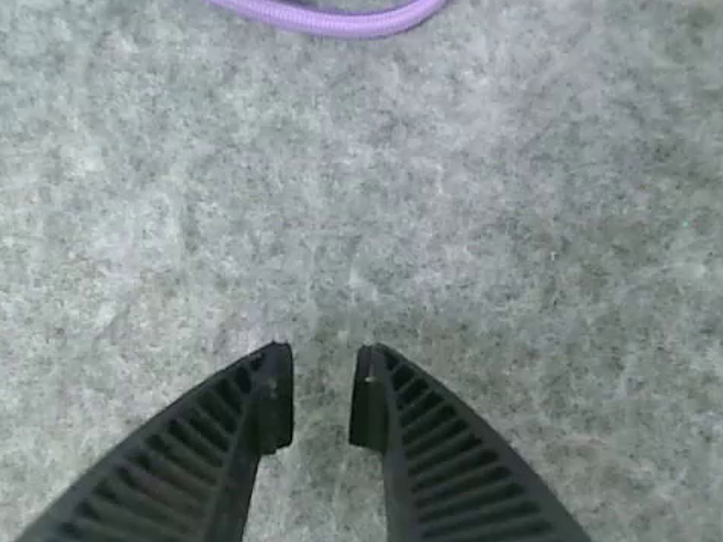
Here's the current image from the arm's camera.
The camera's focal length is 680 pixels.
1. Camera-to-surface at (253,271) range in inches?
5.5 in, roughly.
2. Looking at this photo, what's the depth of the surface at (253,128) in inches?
Depth: 5.7 in.
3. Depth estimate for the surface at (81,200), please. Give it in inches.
I'd say 5.6 in.
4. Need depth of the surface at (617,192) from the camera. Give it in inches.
Around 5.7 in.
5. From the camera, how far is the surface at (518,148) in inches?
Its depth is about 5.7 in.
